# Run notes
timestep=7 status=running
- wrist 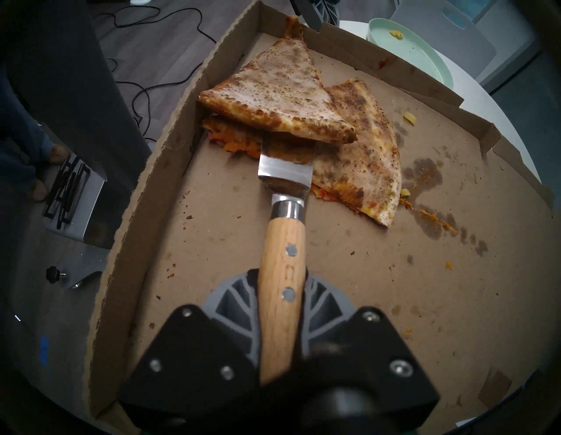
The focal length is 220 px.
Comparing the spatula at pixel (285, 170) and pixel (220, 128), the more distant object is pixel (220, 128).
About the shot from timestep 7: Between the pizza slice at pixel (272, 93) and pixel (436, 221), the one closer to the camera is the pizza slice at pixel (272, 93).
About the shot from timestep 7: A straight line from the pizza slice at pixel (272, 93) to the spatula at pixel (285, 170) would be 7.7 cm long.
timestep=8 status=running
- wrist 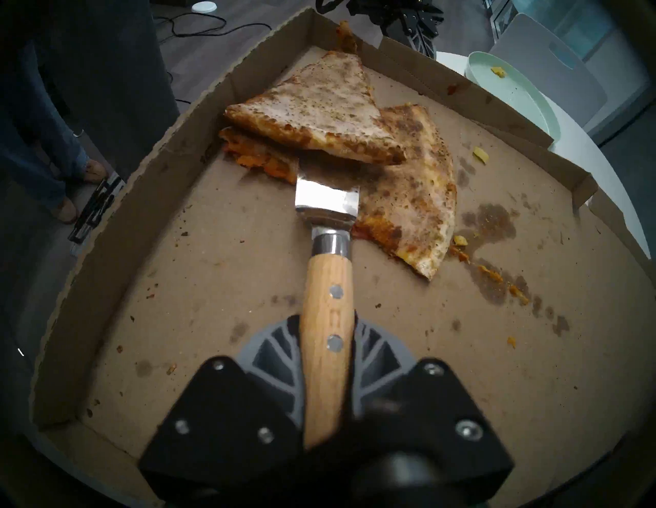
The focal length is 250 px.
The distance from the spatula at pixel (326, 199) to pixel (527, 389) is 23.5 cm.
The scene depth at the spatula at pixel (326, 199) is 15.1 cm.
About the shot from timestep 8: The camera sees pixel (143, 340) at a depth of 14.0 cm.
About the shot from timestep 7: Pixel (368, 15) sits 182.0 cm from the camera.
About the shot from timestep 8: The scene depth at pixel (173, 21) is 127.6 cm.
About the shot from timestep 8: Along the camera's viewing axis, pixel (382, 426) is 5.0 cm out.
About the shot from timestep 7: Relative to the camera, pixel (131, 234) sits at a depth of 12.4 cm.
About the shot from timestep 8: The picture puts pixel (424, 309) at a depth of 18.5 cm.
